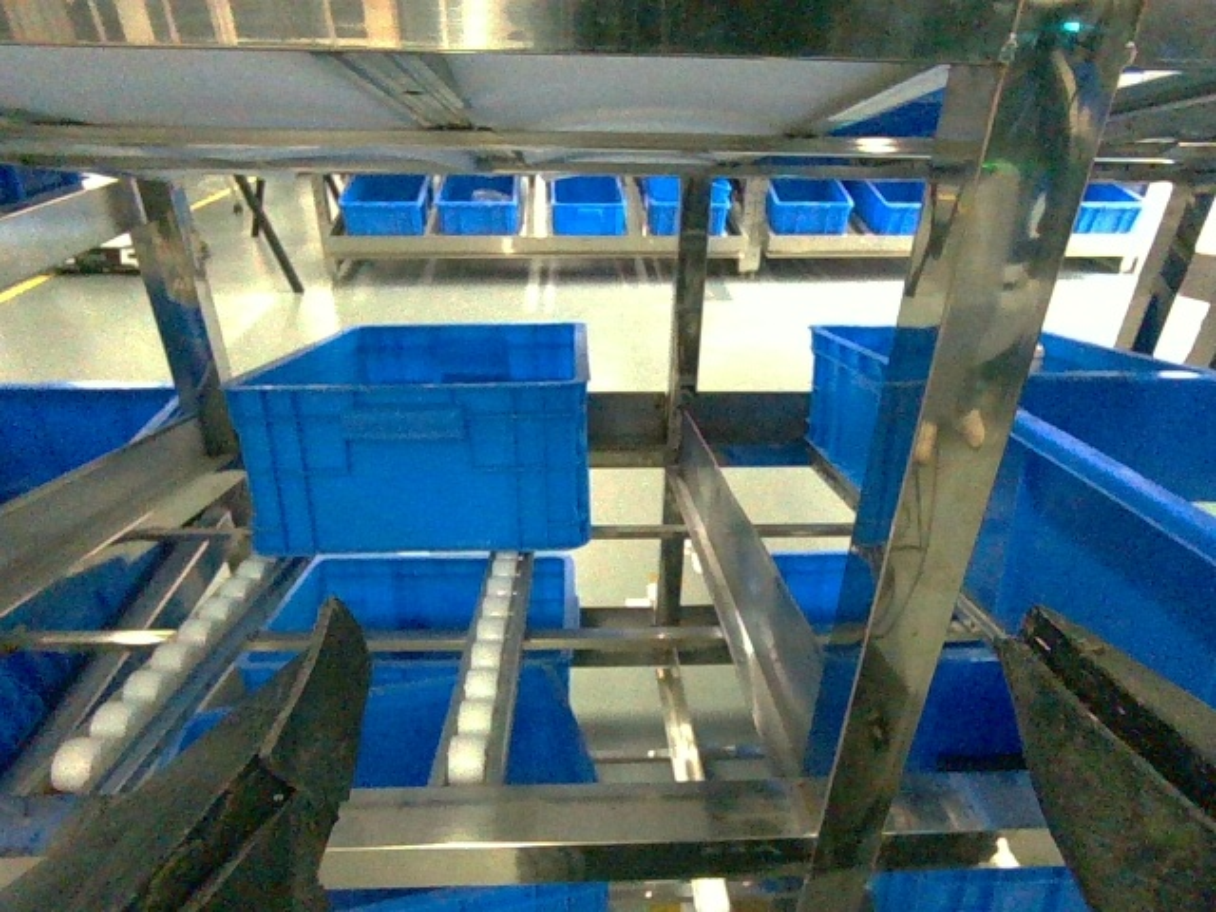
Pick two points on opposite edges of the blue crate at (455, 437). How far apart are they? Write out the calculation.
True span ≈ 30.0 cm
Opposite edges: (243, 441), (586, 436)
Span in pixels = √((586 - 243)² + (441 - 436)²) = 343 px
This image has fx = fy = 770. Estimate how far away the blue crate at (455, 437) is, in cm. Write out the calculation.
Distance = focal length × true span / span in pixels = 770 × 30.0 / 343 = 67.3 cm
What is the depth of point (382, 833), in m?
0.420
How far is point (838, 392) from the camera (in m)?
0.989
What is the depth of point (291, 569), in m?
0.748
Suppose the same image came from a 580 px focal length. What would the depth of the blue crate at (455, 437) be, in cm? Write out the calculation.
Distance = focal length × true span / span in pixels = 580 × 30.0 / 343 = 50.7 cm
